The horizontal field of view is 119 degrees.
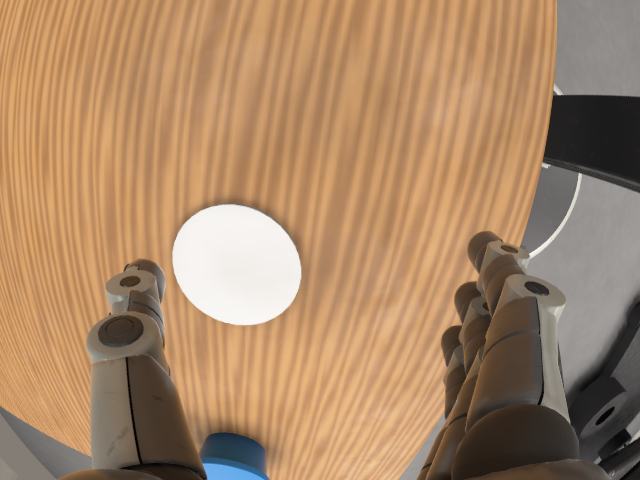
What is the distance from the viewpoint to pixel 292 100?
0.193 metres

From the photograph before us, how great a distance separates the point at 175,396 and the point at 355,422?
0.300 m

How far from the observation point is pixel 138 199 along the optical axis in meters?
0.215

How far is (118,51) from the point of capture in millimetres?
171

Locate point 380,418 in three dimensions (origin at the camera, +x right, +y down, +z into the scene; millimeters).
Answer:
(70, 208, 311)

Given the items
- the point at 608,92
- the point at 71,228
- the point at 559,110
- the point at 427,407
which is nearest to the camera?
the point at 71,228

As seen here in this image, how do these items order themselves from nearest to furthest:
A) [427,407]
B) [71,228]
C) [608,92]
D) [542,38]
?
[542,38]
[71,228]
[427,407]
[608,92]

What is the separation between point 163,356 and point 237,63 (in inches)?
7.29

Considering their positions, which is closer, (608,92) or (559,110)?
(559,110)

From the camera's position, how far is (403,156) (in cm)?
20.8

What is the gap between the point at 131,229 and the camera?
0.224 meters

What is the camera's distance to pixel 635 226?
1.018 meters

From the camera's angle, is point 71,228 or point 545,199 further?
point 545,199

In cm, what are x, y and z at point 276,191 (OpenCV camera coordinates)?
(-3.1, -3.5, 21.6)

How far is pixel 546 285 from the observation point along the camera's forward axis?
8.5 cm

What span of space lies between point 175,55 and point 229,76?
47mm

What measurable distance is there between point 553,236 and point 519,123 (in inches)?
30.98

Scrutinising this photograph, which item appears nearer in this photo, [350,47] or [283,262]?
[350,47]

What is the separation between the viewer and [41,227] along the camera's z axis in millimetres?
221

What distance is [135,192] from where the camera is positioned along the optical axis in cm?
21.3

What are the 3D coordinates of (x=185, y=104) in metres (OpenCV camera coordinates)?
(-0.097, -0.097, 0.191)

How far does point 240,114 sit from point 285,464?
0.434 metres

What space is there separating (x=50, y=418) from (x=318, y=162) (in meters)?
0.672
